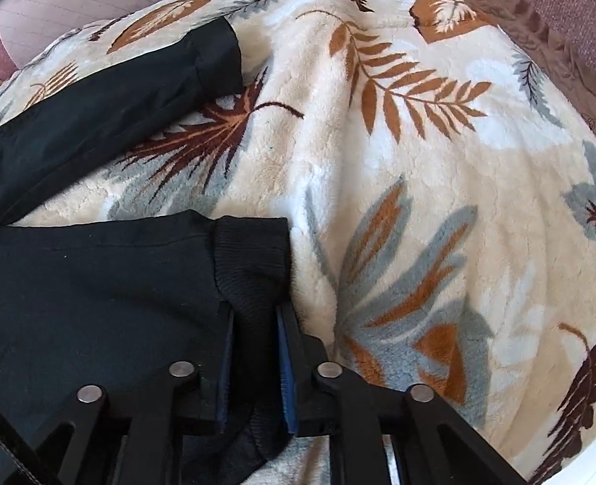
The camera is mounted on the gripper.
What's the camera depth reading for the spot at pixel (79, 357), in inches?
4
Given the spot at pixel (269, 49) and the spot at pixel (372, 121), return the one farther from the camera.
spot at pixel (269, 49)
Quick one: depth of the spot at pixel (204, 457), in inches?
4
depth from camera for the spot at pixel (5, 328)
Give it in inches.
5
How far does the camera sit from the spot at pixel (443, 241), in inches?
5
Tell me the distance from the viewpoint to the spot at pixel (440, 97). Give it in inches.
8
Estimate the distance that separates the spot at pixel (440, 97) and the spot at pixel (204, 457). Give it in inches.
10
Distance of the spot at pixel (443, 241) relative to the spot at pixel (79, 357), in inches?
7
